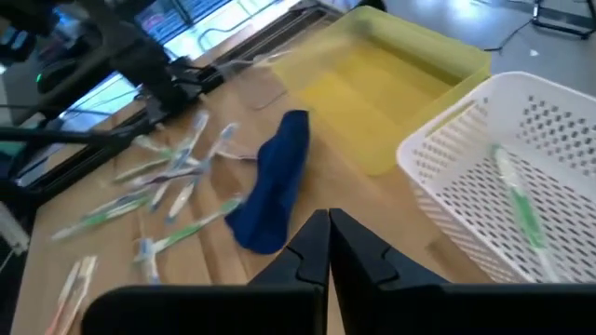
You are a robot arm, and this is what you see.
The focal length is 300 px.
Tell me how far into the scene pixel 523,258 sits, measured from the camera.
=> 261 millimeters
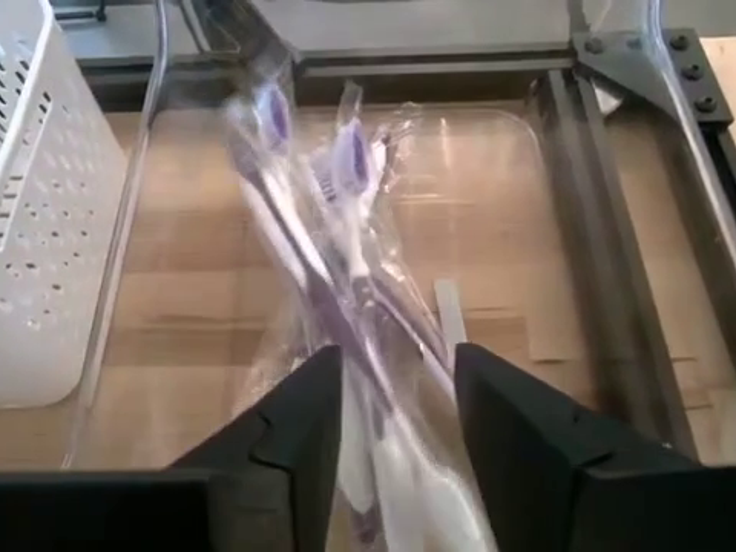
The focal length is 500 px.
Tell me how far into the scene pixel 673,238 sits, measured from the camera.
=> 218 millimeters
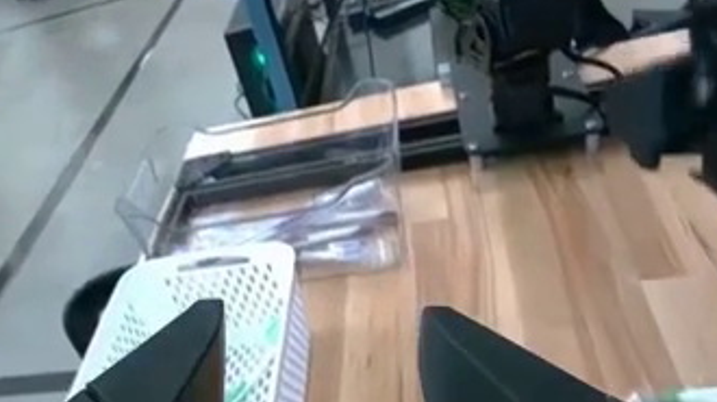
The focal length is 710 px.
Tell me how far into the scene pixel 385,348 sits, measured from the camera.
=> 545 millimeters
